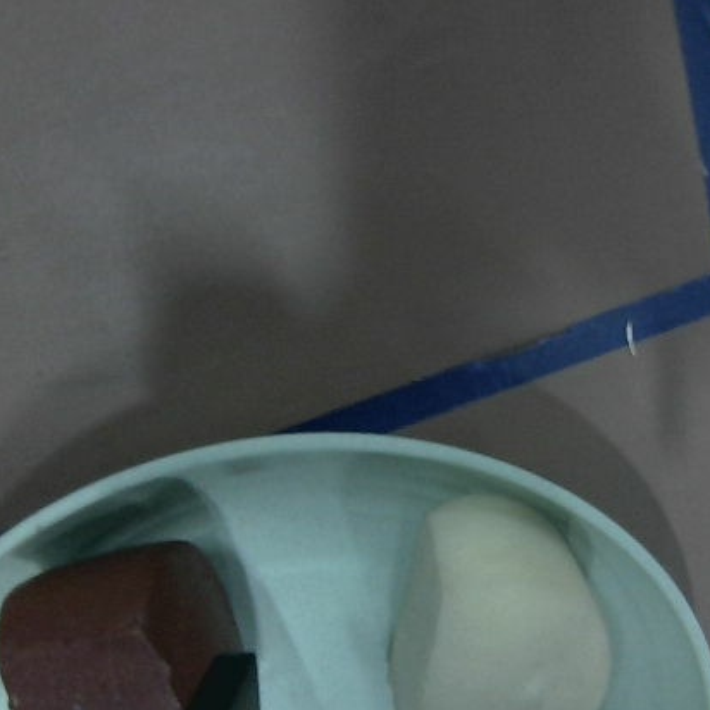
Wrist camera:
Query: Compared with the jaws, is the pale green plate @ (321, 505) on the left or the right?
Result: My answer: left.
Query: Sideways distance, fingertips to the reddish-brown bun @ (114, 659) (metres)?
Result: About 0.070 m left.
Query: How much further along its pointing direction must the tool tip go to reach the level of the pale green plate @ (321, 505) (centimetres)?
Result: Around 2.4 cm forward.
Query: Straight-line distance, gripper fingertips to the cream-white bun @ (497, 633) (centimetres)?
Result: About 1.0 cm straight-line.
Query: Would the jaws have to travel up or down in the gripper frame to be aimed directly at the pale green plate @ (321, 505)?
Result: Move up.
